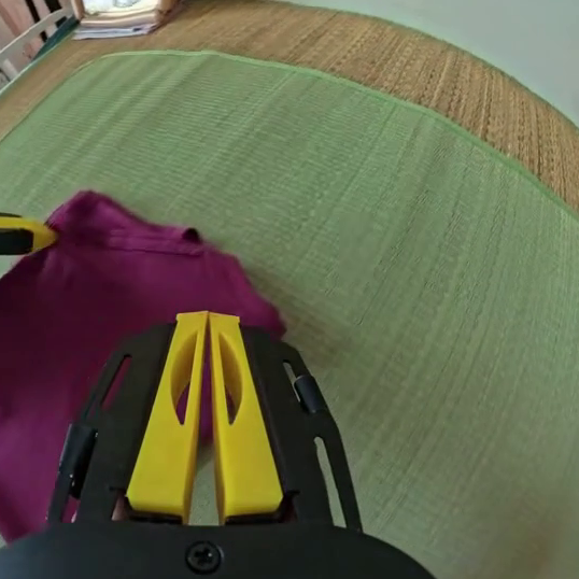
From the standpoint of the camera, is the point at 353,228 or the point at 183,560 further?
the point at 353,228

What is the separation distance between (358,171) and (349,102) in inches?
4.18

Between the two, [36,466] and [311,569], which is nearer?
[311,569]

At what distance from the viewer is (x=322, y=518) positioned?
54mm

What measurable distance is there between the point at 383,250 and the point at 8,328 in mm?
332

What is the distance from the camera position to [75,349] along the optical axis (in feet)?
0.624

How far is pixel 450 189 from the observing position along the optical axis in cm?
26.5

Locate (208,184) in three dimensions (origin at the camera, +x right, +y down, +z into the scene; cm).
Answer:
(-7.0, -9.7, 26.1)

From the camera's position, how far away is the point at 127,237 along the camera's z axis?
0.730ft

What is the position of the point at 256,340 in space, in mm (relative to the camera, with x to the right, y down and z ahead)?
(-11, 18, 104)

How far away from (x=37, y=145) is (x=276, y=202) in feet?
1.194

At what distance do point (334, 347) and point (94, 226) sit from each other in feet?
0.733

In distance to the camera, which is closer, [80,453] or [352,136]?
[80,453]

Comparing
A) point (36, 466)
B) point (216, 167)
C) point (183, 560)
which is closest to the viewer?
point (183, 560)

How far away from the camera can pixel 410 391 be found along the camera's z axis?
19.9 cm

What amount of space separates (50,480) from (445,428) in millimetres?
297

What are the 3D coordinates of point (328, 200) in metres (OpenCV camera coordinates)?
(0.035, -0.074, 0.255)

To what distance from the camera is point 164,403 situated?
0.072m

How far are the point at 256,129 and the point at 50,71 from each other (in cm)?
54.0

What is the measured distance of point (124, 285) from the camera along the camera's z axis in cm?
21.0

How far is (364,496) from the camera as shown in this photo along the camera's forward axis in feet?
0.558

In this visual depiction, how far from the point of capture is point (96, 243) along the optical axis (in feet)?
0.726

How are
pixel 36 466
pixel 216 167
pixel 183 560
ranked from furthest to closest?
pixel 216 167 → pixel 36 466 → pixel 183 560
